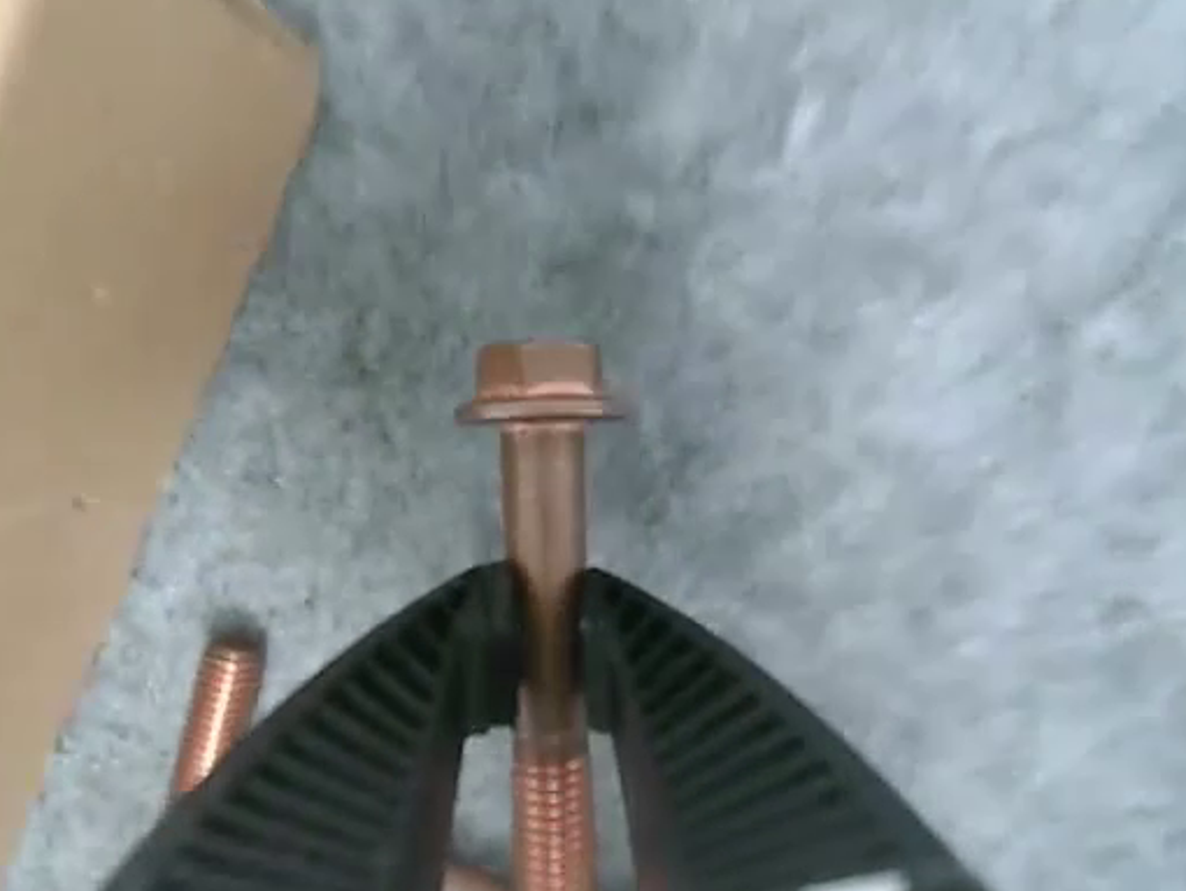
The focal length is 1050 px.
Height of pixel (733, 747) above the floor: 0.065 meters.
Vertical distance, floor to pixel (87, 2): 0.059 meters.
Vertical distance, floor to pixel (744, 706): 0.059 meters.
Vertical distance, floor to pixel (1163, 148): 0.000 meters.
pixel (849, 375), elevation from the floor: 0.000 meters.
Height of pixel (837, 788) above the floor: 0.071 meters.
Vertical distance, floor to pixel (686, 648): 0.048 meters.
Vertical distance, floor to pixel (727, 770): 0.067 meters.
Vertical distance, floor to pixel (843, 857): 0.078 meters.
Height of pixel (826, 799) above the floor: 0.072 meters.
